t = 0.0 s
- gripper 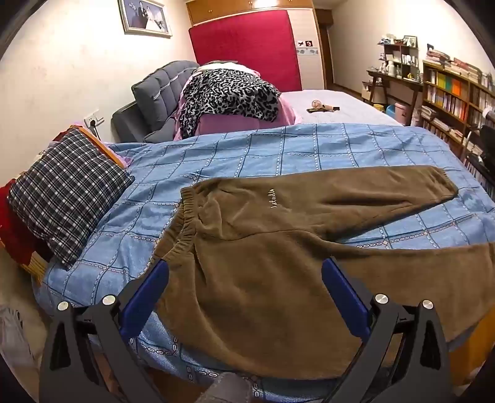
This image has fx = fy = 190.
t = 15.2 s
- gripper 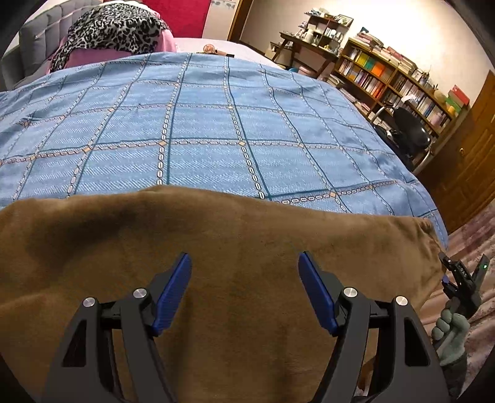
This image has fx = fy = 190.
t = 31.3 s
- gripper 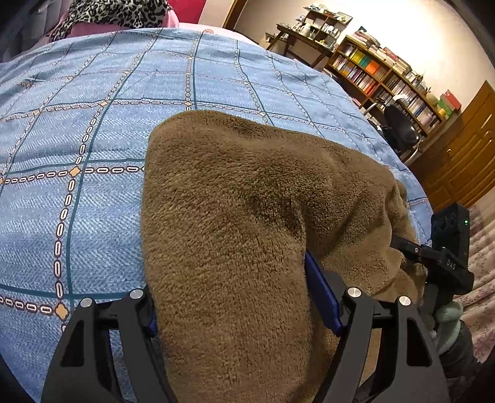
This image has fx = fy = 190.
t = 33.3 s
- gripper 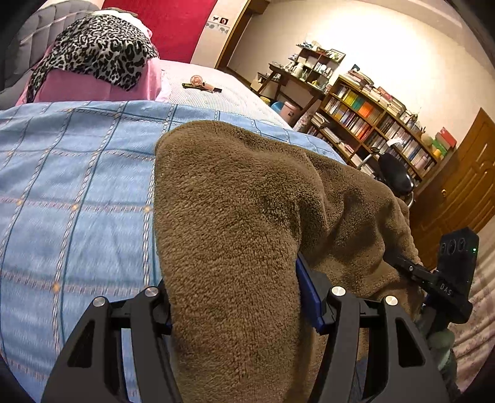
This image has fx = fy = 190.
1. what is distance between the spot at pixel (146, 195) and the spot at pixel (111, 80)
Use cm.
approximately 66.2 cm
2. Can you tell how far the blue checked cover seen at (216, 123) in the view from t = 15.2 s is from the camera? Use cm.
approximately 32.8 cm
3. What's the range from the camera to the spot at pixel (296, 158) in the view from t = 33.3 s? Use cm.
approximately 12.4 cm
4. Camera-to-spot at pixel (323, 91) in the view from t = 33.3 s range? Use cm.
approximately 212.9 cm
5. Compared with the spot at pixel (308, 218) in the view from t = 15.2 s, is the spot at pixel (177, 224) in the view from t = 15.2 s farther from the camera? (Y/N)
N
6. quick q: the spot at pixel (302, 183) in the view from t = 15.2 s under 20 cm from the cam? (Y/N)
N
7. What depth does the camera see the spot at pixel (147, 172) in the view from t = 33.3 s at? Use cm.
approximately 31.8 cm
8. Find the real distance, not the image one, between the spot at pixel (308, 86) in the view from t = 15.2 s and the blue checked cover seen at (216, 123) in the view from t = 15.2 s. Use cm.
approximately 48.9 cm
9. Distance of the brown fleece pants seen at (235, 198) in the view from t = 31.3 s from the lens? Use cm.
approximately 9.2 cm
